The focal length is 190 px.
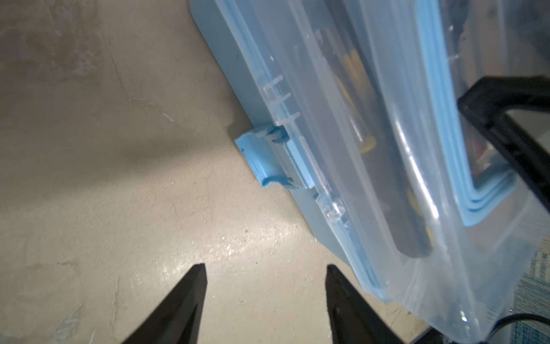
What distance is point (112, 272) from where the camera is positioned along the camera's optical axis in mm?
147

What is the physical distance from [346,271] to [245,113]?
8.60 inches

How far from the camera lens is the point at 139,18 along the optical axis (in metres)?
0.135

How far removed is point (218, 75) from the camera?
0.159 meters

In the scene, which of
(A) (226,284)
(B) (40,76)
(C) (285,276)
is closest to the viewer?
(B) (40,76)

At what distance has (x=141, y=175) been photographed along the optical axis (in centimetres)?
14.7

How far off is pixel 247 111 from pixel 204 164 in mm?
56

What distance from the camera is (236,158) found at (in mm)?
172

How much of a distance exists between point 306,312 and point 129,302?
18.2 cm

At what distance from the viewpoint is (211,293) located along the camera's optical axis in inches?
6.97

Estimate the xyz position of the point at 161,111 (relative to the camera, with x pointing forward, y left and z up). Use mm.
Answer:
(147, 78, 39)

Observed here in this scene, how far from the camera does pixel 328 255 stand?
0.229 meters

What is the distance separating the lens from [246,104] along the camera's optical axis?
0.524 ft

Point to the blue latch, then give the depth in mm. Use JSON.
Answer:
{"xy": [264, 158], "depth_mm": 157}

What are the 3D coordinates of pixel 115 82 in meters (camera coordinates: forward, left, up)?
(0.135, 0.104, 0.055)

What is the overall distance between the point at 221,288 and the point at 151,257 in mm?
68

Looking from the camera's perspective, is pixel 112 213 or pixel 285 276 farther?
pixel 285 276

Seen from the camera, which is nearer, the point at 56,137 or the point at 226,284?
the point at 56,137
